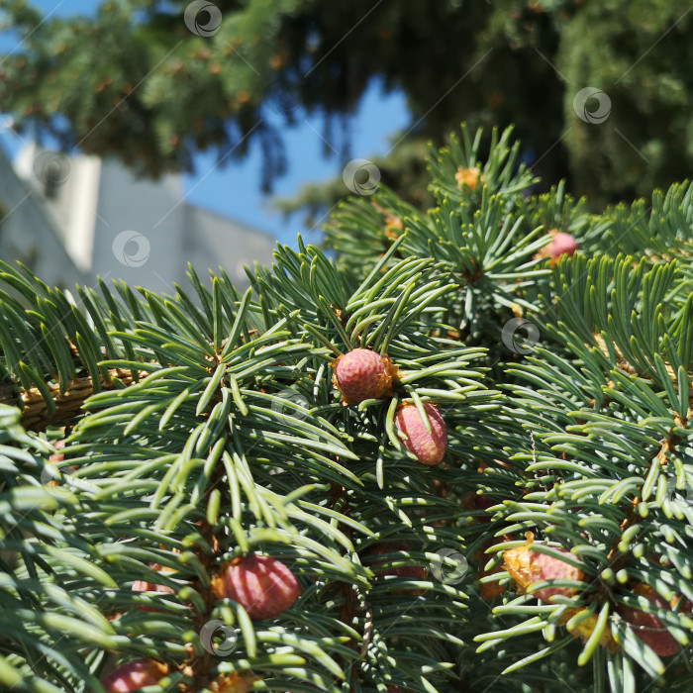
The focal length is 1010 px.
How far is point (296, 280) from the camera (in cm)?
25.3
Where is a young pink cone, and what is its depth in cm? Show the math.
Pixel: (257, 586)
Opposite edges: (213, 577), (299, 595)
Size in pixels = √((299 - 213)² + (595 - 577)²) = 88 px
Actual size ≈ 2.1 cm
Distance = focal length × actual size / size in pixels = 1010 × 2.1 / 88 = 24.1 cm
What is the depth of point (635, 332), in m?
0.251
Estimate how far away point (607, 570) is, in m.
0.245
